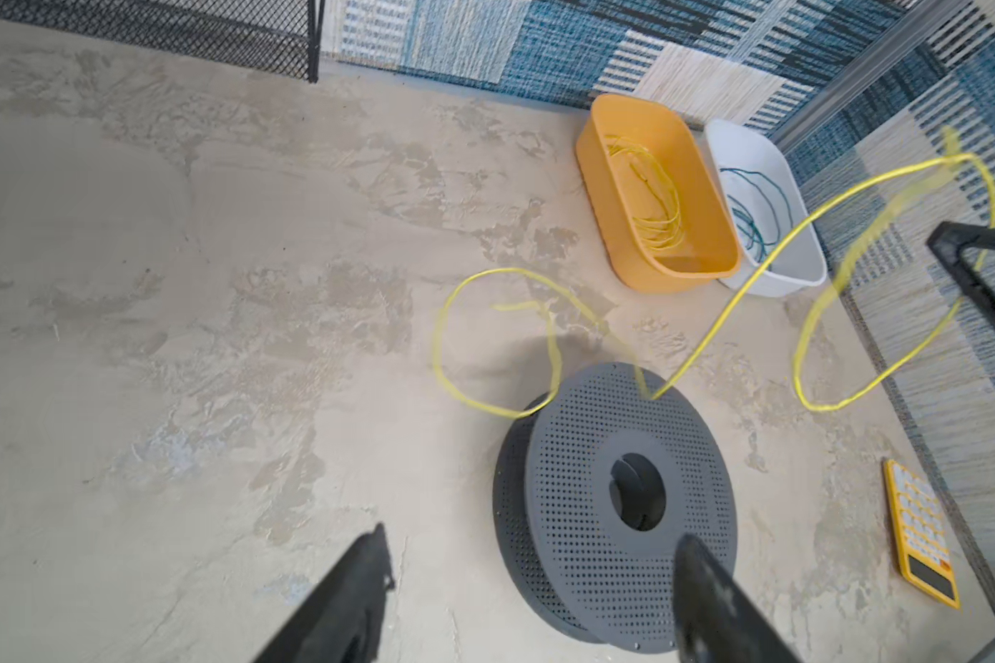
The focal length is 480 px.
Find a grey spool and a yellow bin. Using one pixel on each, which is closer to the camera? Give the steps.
Grey spool: at (646, 455), depth ~ 40.1 cm
Yellow bin: at (703, 259), depth ~ 62.0 cm
Compare the depths: 40.1 < 62.0
Answer: grey spool
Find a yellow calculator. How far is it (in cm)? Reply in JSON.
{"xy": [923, 551], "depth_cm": 57.2}
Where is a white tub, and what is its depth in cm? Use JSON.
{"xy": [741, 149], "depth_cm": 72.5}
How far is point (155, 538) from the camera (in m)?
0.301
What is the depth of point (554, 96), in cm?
68.4
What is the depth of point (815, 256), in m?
0.663
